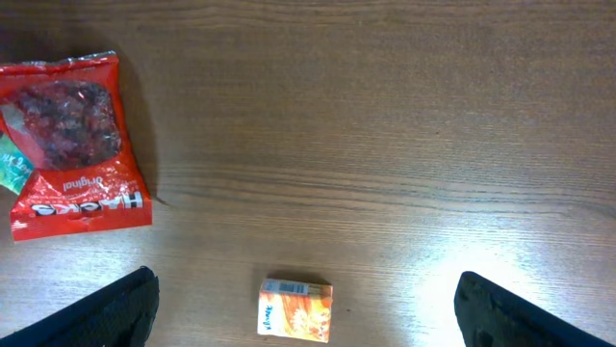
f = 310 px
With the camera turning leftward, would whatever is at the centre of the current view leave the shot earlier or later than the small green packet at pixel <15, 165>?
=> Earlier
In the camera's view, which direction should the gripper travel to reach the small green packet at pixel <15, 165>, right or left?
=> Left
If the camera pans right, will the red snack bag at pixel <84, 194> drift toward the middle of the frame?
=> No
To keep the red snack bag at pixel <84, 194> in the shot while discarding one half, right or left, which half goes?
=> Right
